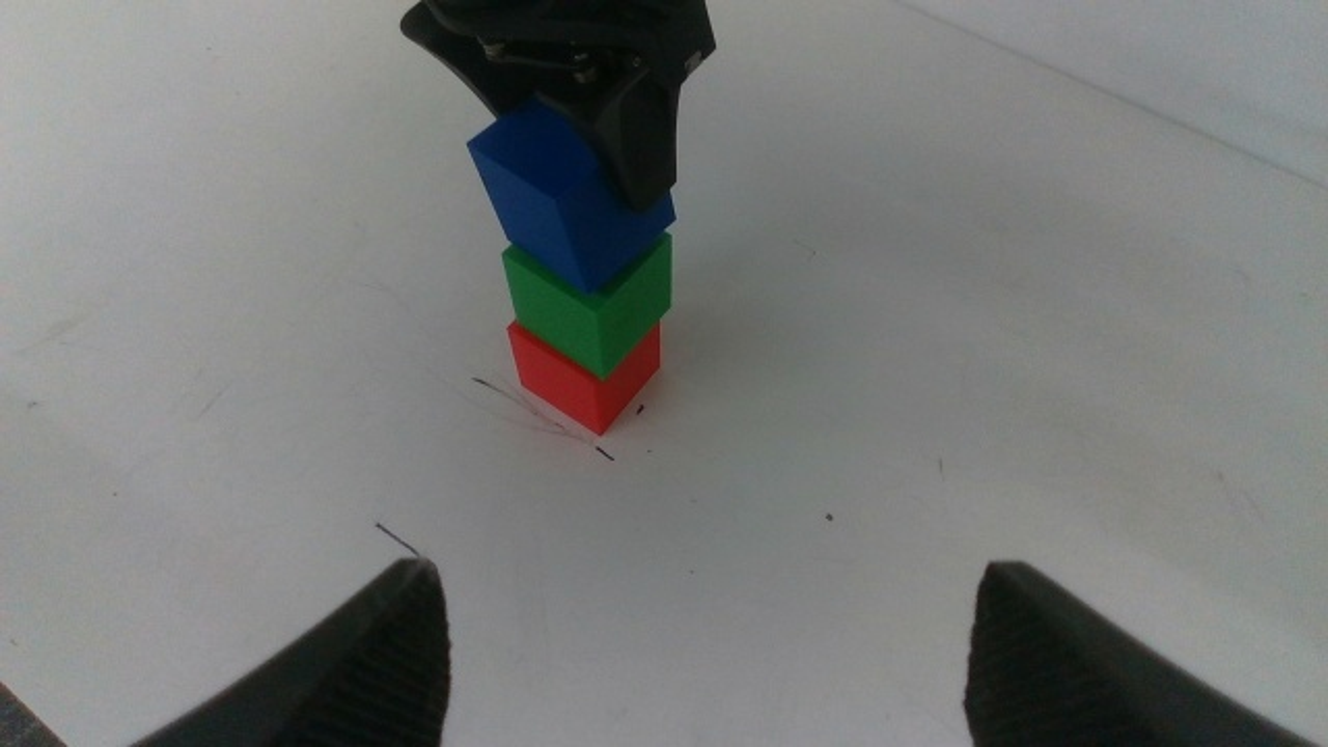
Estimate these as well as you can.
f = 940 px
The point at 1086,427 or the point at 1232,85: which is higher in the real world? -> point at 1232,85
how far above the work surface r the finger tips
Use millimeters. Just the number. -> 269
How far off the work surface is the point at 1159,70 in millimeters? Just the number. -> 23
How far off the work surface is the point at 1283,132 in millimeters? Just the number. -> 16
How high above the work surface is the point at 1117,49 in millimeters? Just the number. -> 26
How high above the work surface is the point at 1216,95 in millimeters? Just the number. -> 21
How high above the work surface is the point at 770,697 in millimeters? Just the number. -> 0
